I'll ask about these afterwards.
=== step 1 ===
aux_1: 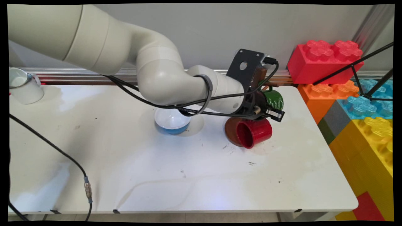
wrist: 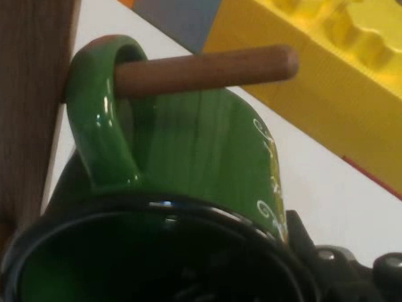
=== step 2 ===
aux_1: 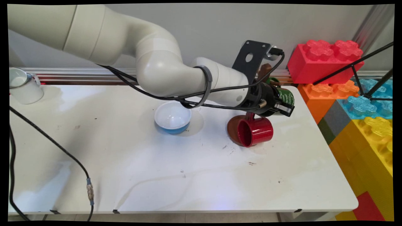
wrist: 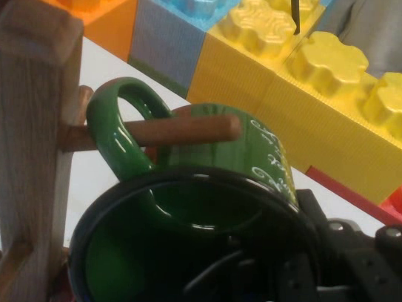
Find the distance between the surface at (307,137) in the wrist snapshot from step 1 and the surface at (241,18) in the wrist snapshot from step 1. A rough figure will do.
44cm
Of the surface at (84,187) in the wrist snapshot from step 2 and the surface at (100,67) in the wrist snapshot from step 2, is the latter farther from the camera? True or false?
true
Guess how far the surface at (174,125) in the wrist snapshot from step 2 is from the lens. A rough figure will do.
15cm
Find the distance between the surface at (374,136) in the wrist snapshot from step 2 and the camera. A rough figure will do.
88cm
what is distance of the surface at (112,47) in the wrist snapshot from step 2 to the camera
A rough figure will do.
99cm
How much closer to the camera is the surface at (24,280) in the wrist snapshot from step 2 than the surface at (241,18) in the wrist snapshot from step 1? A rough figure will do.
71cm
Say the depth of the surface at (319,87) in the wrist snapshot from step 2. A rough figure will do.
91cm
